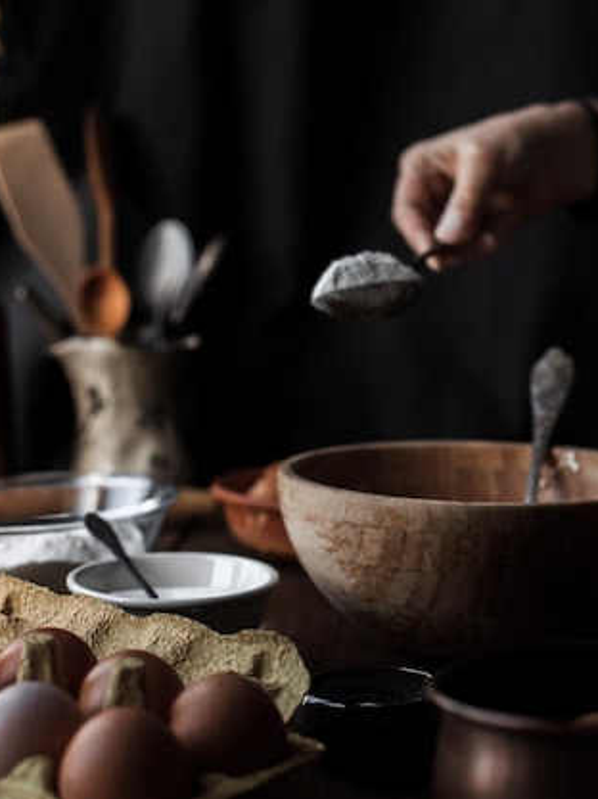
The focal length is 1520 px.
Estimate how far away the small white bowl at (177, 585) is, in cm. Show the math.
Edge pixels: (73, 569), (266, 610)
True size across the view ≈ 13.1 cm
Size in the image = √((266 − 73)² + (610 − 569)²) = 197 px
Depth = focal length × true size / size in the image = 1520 × 13.1 / 197 = 101.1 cm
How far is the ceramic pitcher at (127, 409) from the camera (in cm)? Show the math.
Edge pixels: (115, 339), (115, 474)
True size across the view ≈ 13.8 cm
Size in the image = 474 − 339 = 135 px
Depth = focal length × true size / size in the image = 1520 × 13.8 / 135 = 155.4 cm
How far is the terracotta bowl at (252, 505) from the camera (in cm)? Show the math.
Edge pixels: (273, 463), (291, 559)
True size across the view ≈ 8.4 cm
Size in the image = √((291 − 273)² + (559 − 463)²) = 98 px
Depth = focal length × true size / size in the image = 1520 × 8.4 / 98 = 130.3 cm
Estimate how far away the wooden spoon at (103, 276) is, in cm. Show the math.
Edge pixels: (100, 108), (98, 336)
True size across the view ≈ 24.7 cm
Size in the image = √((100 − 98)² + (336 − 108)²) = 228 px
Depth = focal length × true size / size in the image = 1520 × 24.7 / 228 = 164.7 cm
